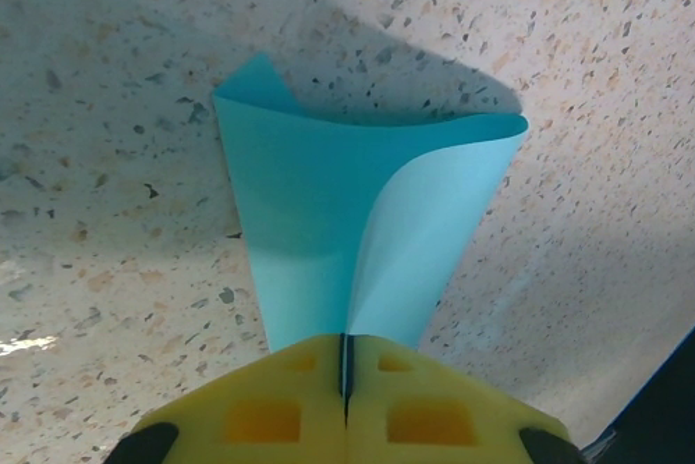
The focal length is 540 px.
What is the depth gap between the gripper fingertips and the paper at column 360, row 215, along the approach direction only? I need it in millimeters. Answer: Looks like 34 mm.
